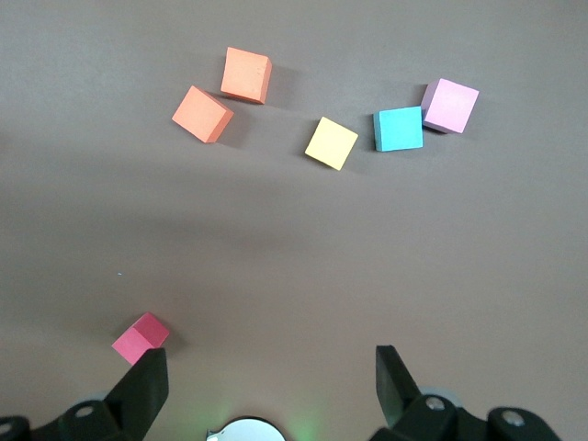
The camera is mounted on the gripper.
Prompt: Would the surface at (x=38, y=416) be more than 0.5 meters from the camera in this shot?
[A] Yes
[B] No
Response: [A]

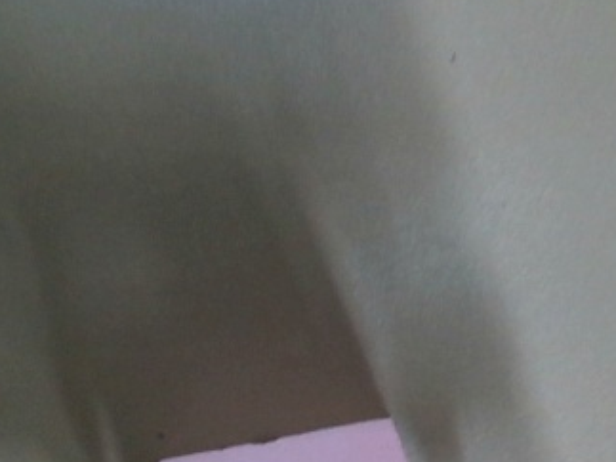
Prompt: Would the surface at (x=107, y=319) be more than 0.4 meters from the camera in this shot?
[A] No
[B] Yes
Response: [A]

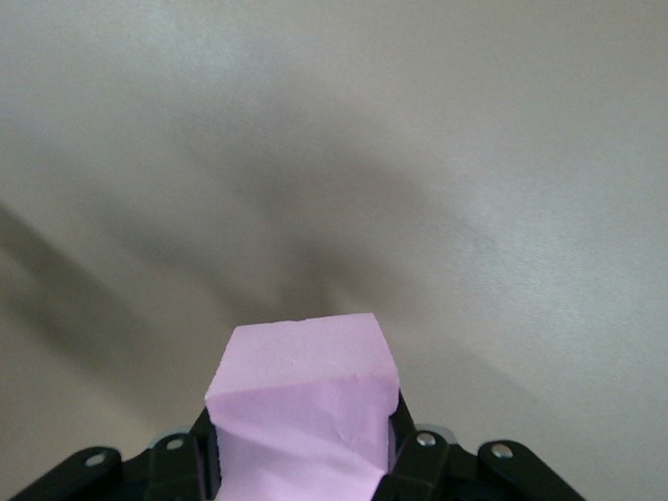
Prompt: Would the surface at (x=626, y=223) be more than 0.1 meters from the camera in this shot?
[A] No
[B] Yes
Response: [B]

